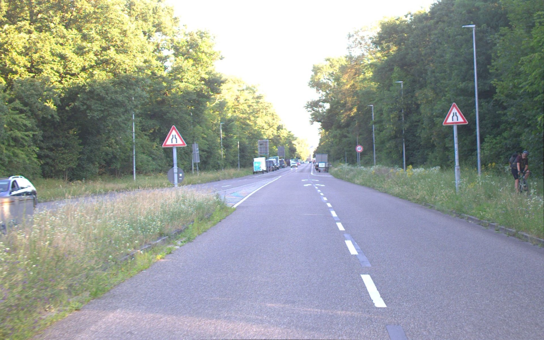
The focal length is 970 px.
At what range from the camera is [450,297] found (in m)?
11.3

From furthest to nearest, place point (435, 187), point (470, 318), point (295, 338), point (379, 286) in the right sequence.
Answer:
point (435, 187) → point (379, 286) → point (470, 318) → point (295, 338)

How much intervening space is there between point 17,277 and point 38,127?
2408 inches

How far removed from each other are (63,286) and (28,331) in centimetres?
62

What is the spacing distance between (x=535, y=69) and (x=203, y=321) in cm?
2620

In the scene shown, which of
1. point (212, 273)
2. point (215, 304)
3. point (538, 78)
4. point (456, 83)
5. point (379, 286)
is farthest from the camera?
point (456, 83)

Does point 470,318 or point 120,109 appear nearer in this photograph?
point 470,318

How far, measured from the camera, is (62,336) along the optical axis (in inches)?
338

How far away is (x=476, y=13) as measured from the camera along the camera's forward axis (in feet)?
181

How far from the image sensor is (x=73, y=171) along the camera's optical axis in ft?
257

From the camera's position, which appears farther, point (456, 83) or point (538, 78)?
point (456, 83)

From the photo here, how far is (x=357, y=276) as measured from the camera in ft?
43.7

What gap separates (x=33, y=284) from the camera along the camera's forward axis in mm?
8619

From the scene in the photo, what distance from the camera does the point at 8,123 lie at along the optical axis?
60555 millimetres

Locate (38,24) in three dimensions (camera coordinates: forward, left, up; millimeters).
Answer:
(68745, 16425, 10020)

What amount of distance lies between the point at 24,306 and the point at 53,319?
1.39 meters

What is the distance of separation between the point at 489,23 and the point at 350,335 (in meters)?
48.6

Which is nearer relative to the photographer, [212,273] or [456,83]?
[212,273]

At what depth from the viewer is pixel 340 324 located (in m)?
9.32

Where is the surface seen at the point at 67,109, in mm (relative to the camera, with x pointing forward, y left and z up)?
(77589, 16248, 4532)

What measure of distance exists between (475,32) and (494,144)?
6120 mm

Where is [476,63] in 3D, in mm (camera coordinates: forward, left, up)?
(54532, -11574, 5735)

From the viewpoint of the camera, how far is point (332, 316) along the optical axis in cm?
976
